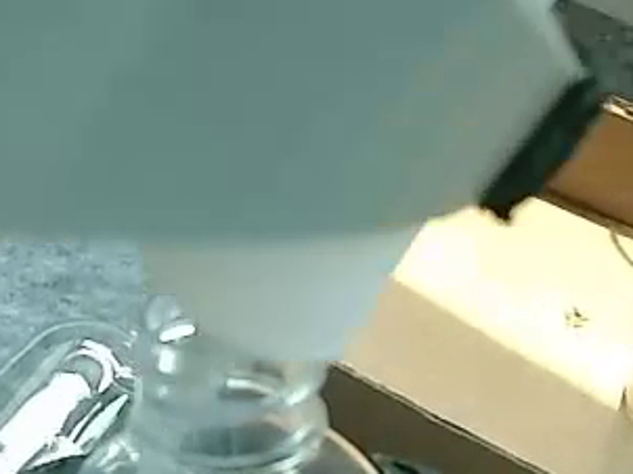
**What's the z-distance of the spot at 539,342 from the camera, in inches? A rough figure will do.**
11 inches

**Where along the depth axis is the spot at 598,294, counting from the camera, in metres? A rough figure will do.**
0.31 metres

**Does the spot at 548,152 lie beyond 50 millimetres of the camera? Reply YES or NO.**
YES

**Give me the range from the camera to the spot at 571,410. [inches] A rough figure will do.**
11 inches

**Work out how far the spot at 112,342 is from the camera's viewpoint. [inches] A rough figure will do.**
10 inches

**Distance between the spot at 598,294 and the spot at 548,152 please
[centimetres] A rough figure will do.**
24 centimetres

